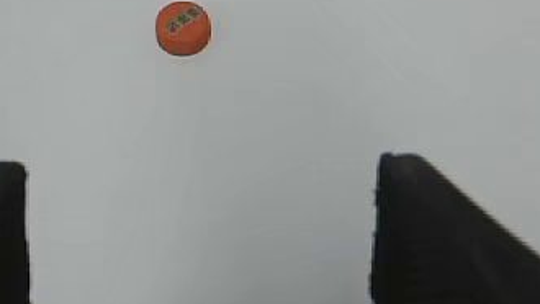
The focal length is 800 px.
Check whether the end effector's approach axis comes within 4.1 centimetres of the cap. (yes/no)
Answer:
No.
Suppose you drive the end effector forward by 20 centimetres. Would you still come up short of the cap? (yes/no)
Answer:
Yes.
